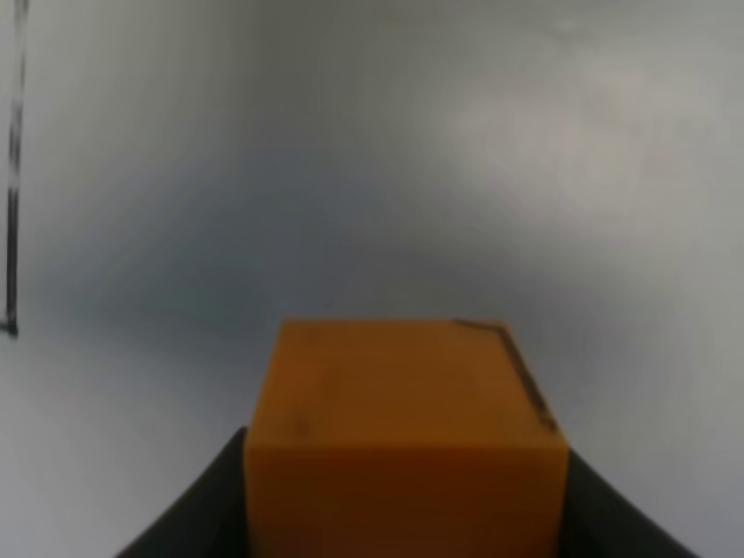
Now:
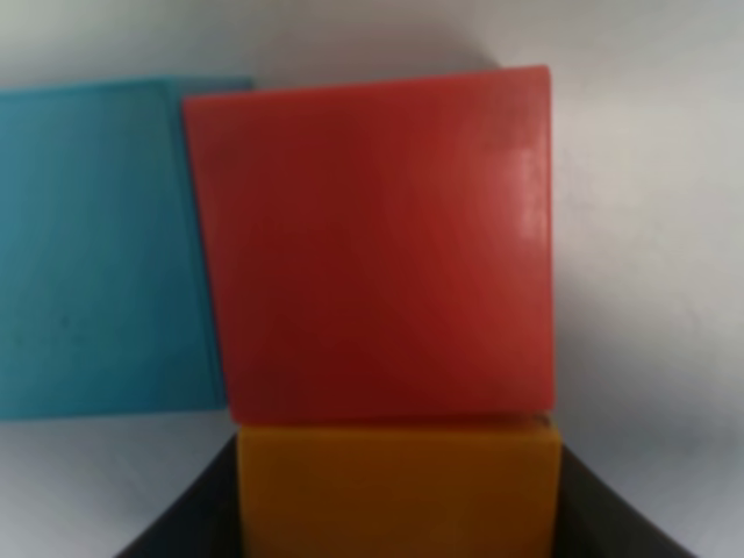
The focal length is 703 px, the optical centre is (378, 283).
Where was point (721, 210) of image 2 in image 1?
out of view
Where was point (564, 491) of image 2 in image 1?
on the gripper
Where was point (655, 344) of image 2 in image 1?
out of view
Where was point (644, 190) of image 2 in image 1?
out of view
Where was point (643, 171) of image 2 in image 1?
out of view
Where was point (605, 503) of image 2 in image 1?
on the gripper
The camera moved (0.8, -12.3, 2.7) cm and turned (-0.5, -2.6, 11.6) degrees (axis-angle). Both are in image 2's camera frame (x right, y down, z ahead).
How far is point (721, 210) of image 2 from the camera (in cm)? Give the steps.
Match in image 1: out of view, so can't triangulate
Estimated depth ~ 12.3 cm
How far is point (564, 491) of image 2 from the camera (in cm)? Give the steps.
Match in image 1: it moves with the camera, so can't triangulate
Estimated depth ~ 9.2 cm
